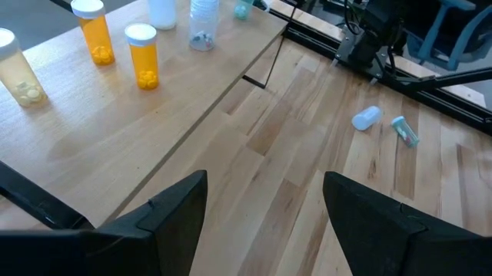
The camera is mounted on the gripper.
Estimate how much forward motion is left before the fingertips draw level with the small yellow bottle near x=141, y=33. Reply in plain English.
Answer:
Along the tool axis, the small yellow bottle near x=141, y=33 sits beyond the tool tip by 13.9 centimeters.
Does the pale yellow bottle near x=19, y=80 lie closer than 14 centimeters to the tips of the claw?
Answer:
no
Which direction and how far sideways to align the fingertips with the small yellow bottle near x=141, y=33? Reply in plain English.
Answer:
The left-right offset of the small yellow bottle near x=141, y=33 with respect to the end effector is 10.4 centimeters left.
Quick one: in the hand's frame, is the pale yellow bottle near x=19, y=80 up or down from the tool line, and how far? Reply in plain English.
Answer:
The TCP, moving up or down in the end effector's frame to center on the pale yellow bottle near x=19, y=80, needs to go 3.2 centimeters up.
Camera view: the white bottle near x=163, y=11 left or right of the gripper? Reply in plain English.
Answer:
Relative to the gripper, the white bottle near x=163, y=11 is on the left.
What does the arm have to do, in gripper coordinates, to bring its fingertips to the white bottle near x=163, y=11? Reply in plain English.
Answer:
The TCP reaches the white bottle near x=163, y=11 after a tool-frame translation of 11.8 centimeters left, 10.2 centimeters up and 25.3 centimeters forward.
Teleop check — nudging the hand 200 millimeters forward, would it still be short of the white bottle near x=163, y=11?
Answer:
yes
